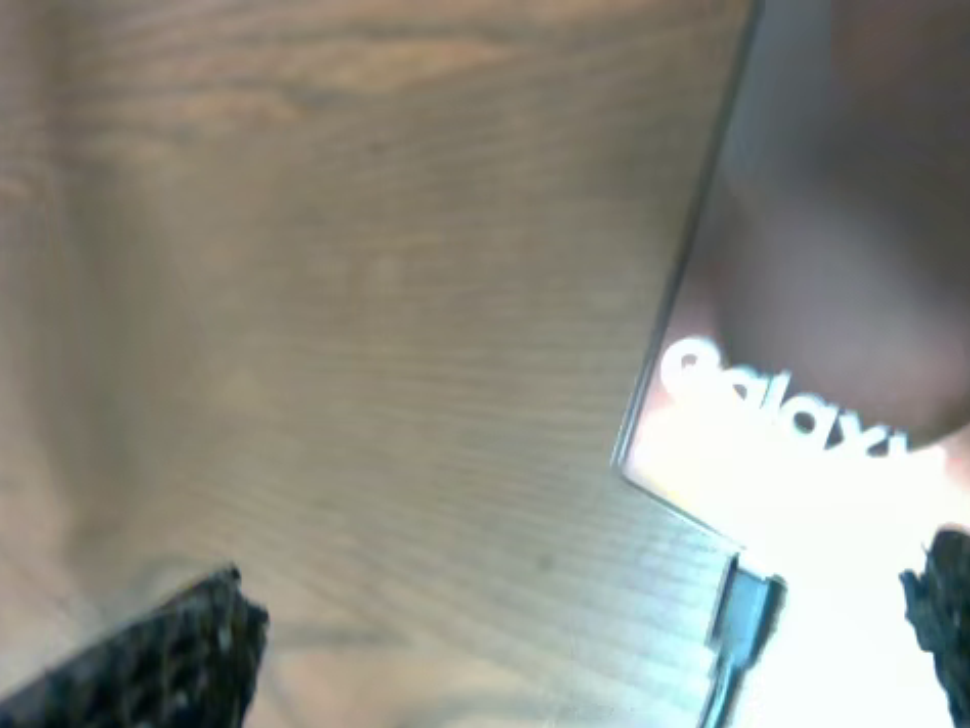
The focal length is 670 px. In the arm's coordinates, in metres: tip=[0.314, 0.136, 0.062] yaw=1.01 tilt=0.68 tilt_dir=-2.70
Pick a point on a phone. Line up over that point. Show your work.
Phone: pixel (966, 150)
Spot straight below the gripper: (719, 505)
Error right in the image ≈ 0.044 m
Error up in the image ≈ 0.070 m
Image right, in the arm's axes = (cos(yaw), sin(yaw)) = (cos(1.01), sin(1.01)) = (0.532, 0.847)
Image up, in the arm's axes = (-sin(yaw), cos(yaw)) = (-0.847, 0.532)
Move = error right × image right + error up × image up = 0.044 × (0.532, 0.847) + 0.070 × (-0.847, 0.532) = (-0.036, 0.075) m
Goal = tip + move = (0.314, 0.136) + (-0.036, 0.075) = (0.278, 0.211) m
Length of the move = √((-0.036)² + 0.075²) = 0.083 m
Lined up before the move (within 0.02 m)? 0.083 ≥ 0.02, so no
